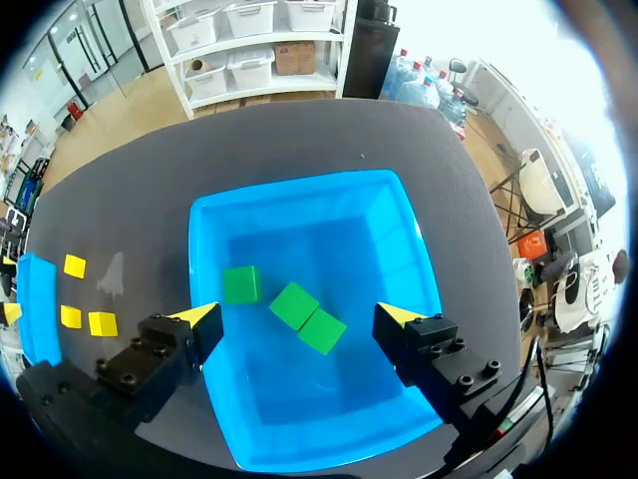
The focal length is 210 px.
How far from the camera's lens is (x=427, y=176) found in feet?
0.809

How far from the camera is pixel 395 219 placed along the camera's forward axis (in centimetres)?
16.3

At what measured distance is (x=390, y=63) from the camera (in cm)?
101.5

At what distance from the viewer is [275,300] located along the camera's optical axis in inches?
6.13

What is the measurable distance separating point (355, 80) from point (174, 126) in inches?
53.54

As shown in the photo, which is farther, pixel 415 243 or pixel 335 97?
pixel 335 97

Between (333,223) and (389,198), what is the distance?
6.5cm

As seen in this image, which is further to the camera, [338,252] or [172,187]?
[172,187]

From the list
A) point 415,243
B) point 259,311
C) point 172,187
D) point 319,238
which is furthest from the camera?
point 172,187

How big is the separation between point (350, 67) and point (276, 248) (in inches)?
56.15

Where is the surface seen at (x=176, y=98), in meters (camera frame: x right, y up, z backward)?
(-1.208, 1.258, -1.391)

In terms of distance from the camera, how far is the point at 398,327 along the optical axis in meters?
0.088

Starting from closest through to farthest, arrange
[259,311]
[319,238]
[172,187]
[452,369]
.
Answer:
[452,369] → [259,311] → [319,238] → [172,187]

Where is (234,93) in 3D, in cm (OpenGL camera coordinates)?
(-47.0, 91.7, -110.6)

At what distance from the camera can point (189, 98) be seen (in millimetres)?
1091

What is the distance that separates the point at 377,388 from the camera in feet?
0.524

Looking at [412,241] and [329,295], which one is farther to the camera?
[329,295]

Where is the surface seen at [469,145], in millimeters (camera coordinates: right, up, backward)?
(1217, 657, -1126)

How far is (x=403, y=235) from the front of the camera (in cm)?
15.6

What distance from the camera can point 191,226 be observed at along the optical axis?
14.0cm

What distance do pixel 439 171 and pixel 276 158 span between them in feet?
0.748

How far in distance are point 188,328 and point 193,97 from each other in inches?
61.02

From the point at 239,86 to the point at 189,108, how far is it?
1.299 feet
